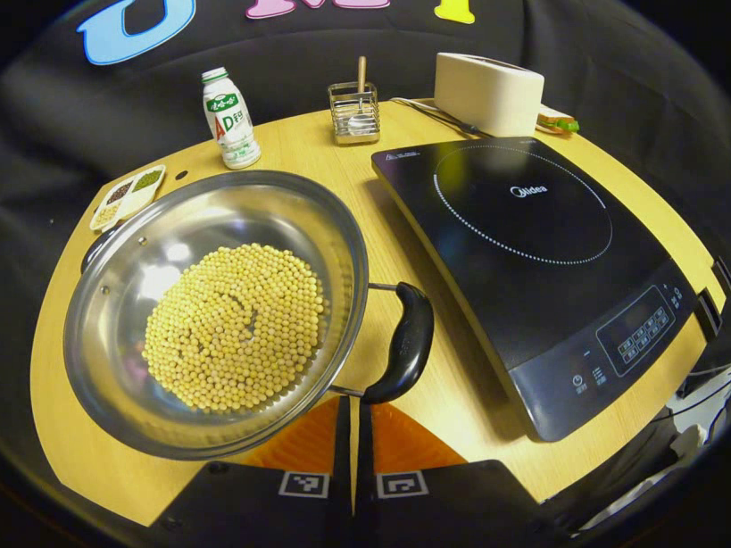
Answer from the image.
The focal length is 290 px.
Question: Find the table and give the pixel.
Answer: (408, 405)

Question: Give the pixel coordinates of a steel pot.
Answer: (122, 298)

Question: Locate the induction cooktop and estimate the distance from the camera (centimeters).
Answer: (533, 253), 20 centimeters

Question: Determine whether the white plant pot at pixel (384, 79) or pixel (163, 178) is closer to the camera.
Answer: I don't see a white plant pot.

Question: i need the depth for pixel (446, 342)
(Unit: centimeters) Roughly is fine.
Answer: 21 centimeters.

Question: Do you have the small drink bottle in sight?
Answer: Yes

